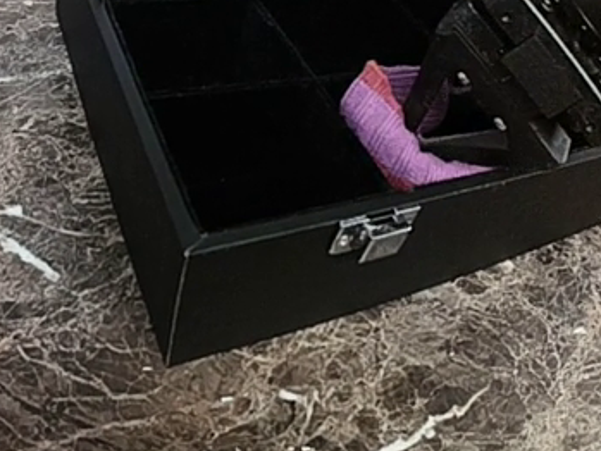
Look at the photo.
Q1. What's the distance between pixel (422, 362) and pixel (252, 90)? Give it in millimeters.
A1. 138 millimeters

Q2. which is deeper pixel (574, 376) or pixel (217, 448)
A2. pixel (574, 376)

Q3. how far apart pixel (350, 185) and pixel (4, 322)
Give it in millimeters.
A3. 153 millimeters

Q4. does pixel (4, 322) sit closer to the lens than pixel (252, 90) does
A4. yes

